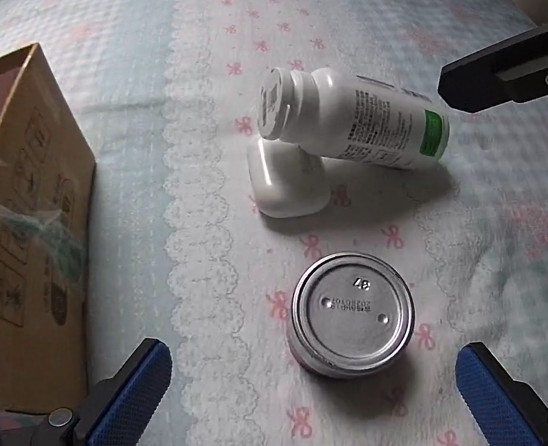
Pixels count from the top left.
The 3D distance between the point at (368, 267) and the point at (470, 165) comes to 13.2 cm.
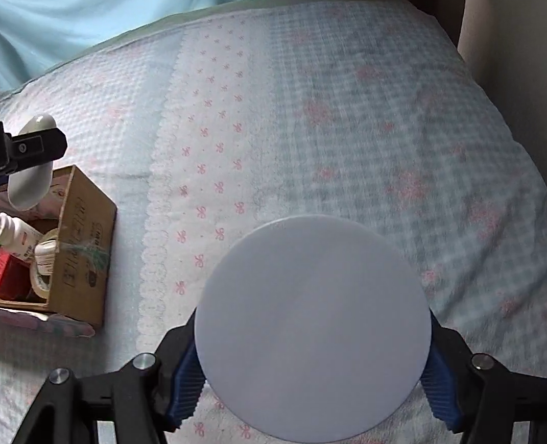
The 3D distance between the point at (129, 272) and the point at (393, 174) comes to 33.7 cm.
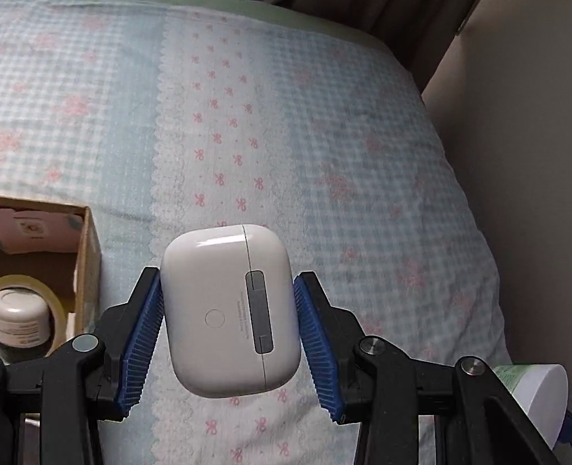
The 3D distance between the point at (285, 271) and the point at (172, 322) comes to 3.9 cm.
